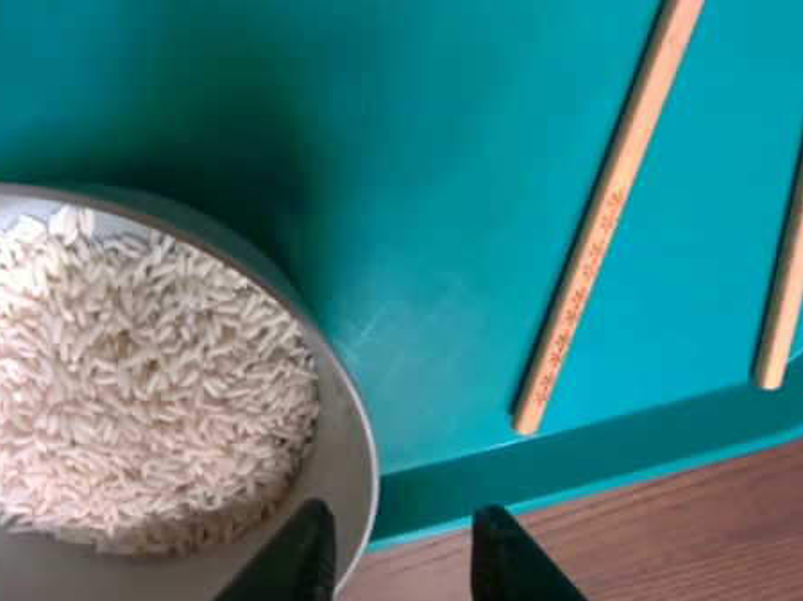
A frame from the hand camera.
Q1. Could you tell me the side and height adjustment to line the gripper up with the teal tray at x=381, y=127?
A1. 0.5 cm to the left, 5.4 cm up

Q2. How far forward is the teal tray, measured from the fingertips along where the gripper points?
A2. 6.8 cm

